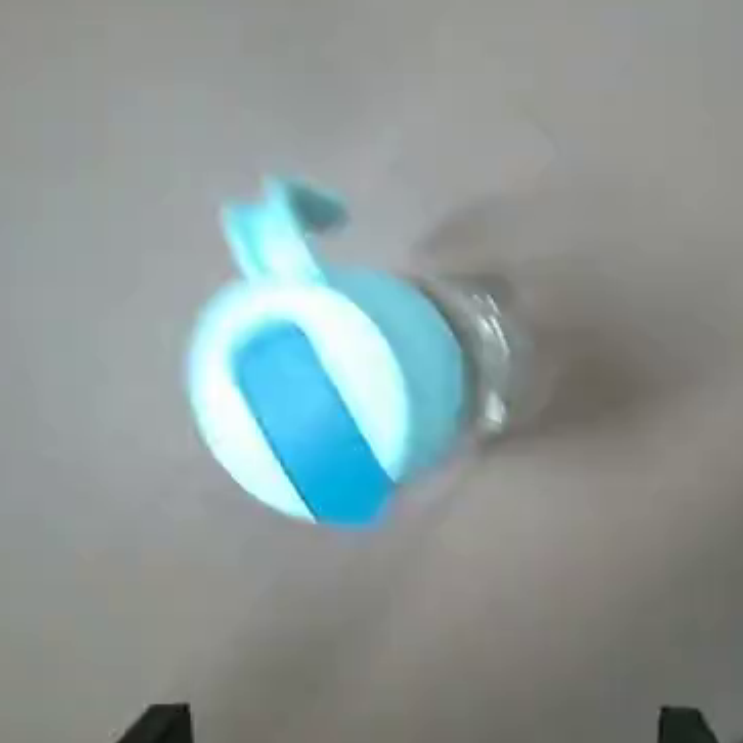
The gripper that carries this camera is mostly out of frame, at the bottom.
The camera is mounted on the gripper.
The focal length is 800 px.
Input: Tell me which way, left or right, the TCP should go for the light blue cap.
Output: left
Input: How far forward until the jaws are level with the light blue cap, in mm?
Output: 39
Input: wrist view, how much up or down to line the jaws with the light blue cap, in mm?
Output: up: 68
